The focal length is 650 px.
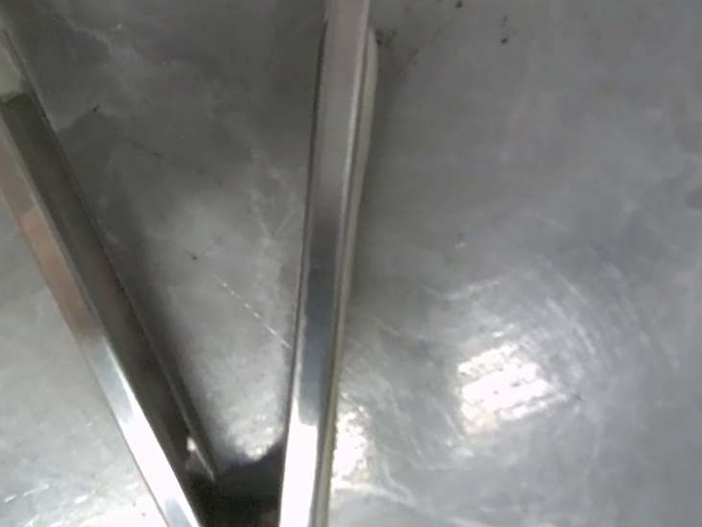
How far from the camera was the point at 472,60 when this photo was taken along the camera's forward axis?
132 millimetres

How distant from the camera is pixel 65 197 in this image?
4.73 inches

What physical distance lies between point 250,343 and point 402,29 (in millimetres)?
68

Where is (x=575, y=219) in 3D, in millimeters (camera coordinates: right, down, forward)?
(42, -9, 142)

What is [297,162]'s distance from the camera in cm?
13.3

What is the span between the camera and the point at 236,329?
0.141 m

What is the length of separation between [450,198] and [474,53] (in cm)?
2.7

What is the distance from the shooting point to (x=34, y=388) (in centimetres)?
14.0

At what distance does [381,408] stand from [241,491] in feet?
0.121

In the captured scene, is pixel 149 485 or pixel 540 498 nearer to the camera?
pixel 149 485

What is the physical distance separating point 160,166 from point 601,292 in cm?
9.2

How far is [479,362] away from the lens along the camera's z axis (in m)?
0.147

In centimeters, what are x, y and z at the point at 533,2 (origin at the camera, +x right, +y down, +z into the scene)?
(3.3, -4.7, 13.1)

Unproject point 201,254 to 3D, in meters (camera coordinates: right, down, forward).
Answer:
(-0.032, -0.002, 0.136)

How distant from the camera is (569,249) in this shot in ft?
0.469

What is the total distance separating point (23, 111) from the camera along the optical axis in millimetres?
113

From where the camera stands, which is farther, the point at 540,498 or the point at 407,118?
the point at 540,498

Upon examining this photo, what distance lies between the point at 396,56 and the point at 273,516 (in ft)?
0.311

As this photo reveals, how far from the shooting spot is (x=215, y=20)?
125 millimetres

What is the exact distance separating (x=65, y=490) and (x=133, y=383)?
4.5 cm

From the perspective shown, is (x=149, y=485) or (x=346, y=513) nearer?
(x=149, y=485)
